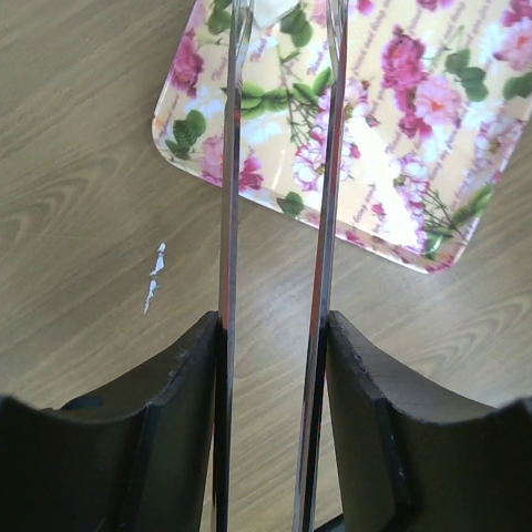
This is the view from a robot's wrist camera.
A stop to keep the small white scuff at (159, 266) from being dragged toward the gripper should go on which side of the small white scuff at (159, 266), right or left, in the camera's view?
Right
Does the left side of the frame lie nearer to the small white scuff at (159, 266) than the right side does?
Yes
